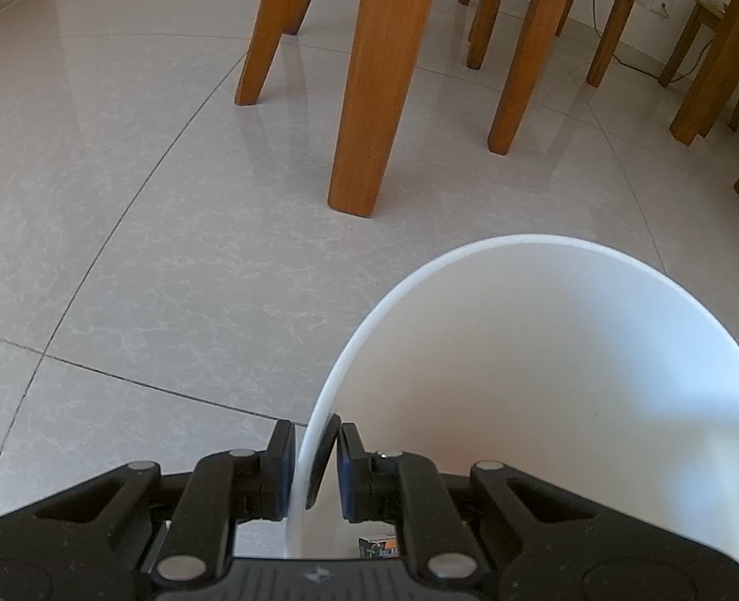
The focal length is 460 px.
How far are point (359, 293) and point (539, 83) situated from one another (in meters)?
0.807

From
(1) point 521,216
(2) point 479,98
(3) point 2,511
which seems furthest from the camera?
(2) point 479,98

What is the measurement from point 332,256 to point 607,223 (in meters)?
0.461

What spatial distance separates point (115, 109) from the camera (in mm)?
618

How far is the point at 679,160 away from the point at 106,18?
1.468 metres

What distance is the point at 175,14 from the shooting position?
0.883m

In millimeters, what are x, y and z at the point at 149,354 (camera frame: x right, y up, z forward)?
(-205, -50, 395)

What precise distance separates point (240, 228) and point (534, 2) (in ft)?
1.685

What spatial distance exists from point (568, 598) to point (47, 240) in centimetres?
58.1

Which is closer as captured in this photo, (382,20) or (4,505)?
(4,505)

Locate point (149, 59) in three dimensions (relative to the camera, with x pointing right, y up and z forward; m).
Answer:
(-0.408, 0.476, 0.727)

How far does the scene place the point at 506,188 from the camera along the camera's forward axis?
653 millimetres

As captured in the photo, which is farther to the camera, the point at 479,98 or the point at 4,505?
the point at 479,98

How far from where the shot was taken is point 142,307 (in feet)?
1.385

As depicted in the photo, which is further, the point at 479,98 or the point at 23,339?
the point at 479,98

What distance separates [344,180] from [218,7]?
792 mm

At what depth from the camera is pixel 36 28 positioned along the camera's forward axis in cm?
82.1

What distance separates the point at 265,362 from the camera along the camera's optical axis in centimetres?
41.5

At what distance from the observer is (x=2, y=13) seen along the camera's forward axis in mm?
921

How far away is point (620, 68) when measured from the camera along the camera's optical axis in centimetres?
127.5

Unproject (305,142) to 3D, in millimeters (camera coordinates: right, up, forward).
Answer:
(-86, 225, 624)

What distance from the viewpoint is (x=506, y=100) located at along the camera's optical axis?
63.8cm

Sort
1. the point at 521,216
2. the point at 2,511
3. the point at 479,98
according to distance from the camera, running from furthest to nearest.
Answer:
the point at 479,98, the point at 521,216, the point at 2,511
